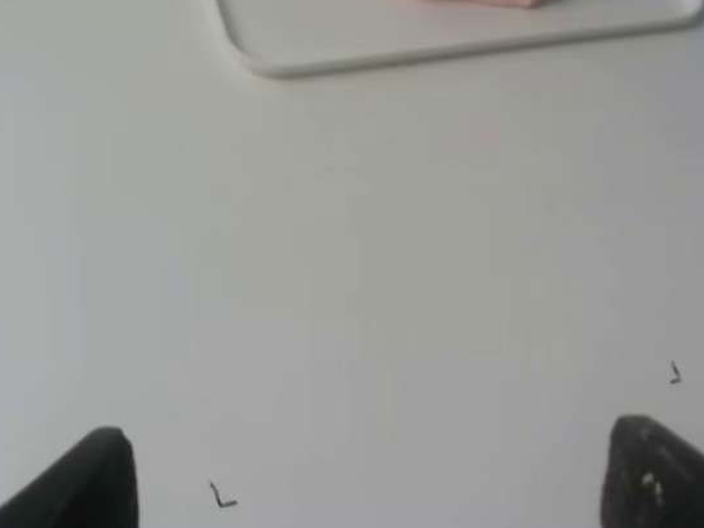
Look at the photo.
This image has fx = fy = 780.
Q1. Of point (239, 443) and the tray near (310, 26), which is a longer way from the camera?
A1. tray near (310, 26)

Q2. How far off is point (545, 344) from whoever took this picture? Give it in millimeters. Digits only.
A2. 440

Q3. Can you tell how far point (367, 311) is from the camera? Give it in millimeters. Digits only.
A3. 432

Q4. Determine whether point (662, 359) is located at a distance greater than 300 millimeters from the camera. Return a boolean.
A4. True

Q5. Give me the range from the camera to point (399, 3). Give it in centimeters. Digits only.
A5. 59

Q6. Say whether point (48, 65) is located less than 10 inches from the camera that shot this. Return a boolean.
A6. False

